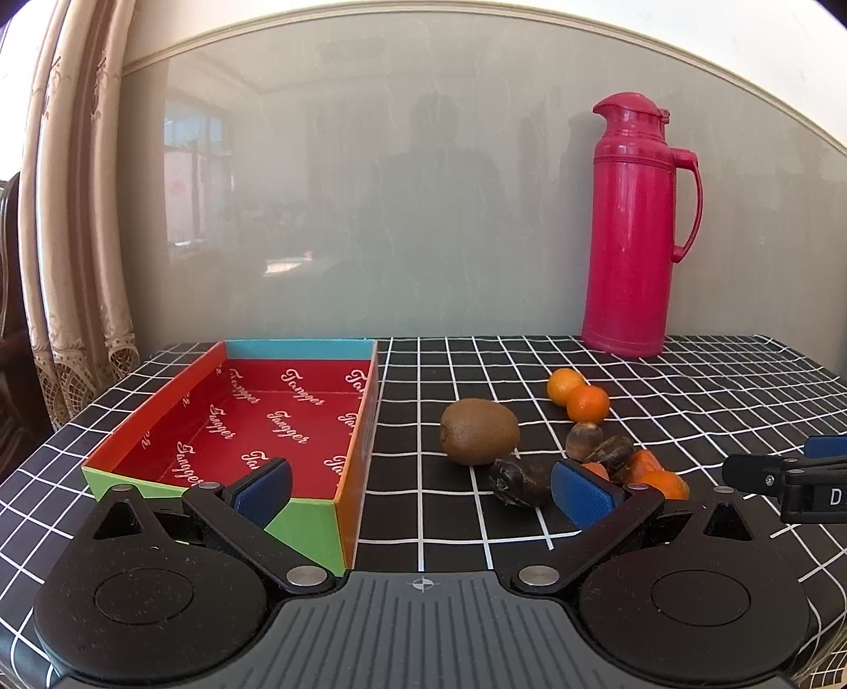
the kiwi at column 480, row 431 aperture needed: 58 mm.
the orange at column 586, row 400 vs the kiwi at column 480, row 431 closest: The kiwi.
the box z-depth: 366 mm.
